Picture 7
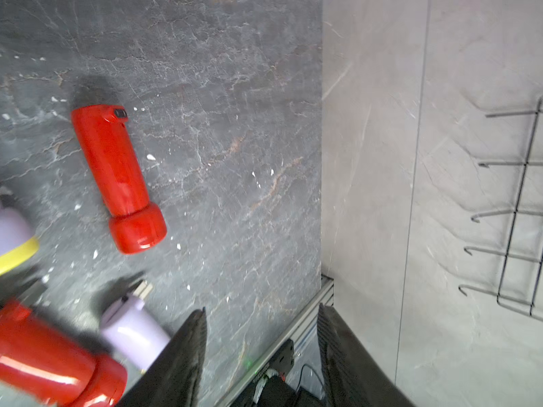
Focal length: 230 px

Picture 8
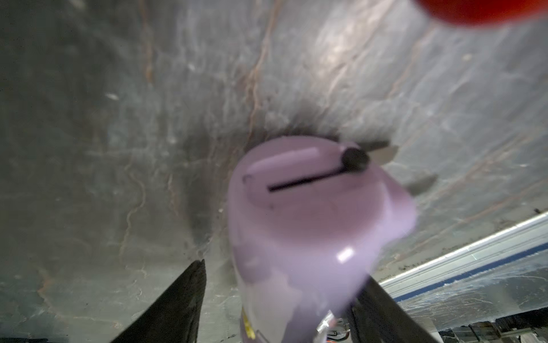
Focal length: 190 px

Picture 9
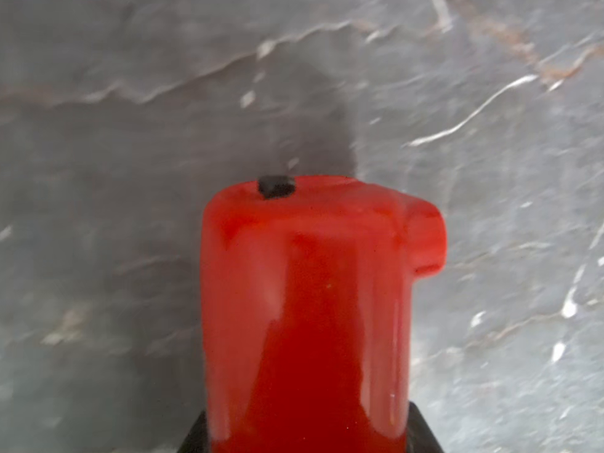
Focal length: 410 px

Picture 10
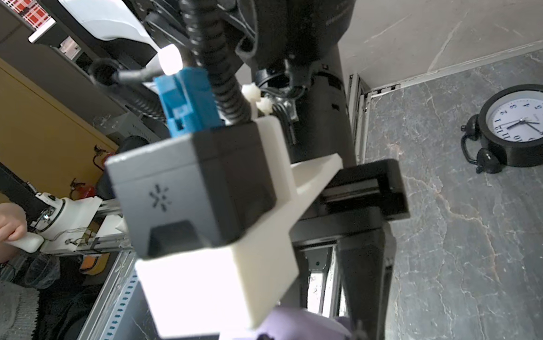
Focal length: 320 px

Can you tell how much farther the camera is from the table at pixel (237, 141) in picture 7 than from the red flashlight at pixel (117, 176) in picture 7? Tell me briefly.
By about 5.7 inches.
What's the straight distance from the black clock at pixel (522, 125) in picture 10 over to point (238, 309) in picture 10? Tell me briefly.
approx 18.2 inches
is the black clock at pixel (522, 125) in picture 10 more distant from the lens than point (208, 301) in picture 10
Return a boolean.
True
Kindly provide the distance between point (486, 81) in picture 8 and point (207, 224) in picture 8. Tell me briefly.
Estimated: 3.7 inches.
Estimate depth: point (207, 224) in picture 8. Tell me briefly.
I'd say 2.9 inches.
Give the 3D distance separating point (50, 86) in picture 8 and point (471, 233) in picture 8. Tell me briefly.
My estimate is 7.3 inches.
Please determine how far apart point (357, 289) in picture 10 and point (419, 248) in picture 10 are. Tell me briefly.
Roughly 12.9 inches in a straight line.
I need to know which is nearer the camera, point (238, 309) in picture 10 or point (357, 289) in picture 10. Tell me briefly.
That would be point (238, 309) in picture 10.
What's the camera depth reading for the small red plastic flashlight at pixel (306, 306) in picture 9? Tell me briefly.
Depth: 2.4 inches.
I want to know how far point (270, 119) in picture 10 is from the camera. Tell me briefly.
3.9 inches, roughly.
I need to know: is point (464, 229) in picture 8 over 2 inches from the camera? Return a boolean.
True
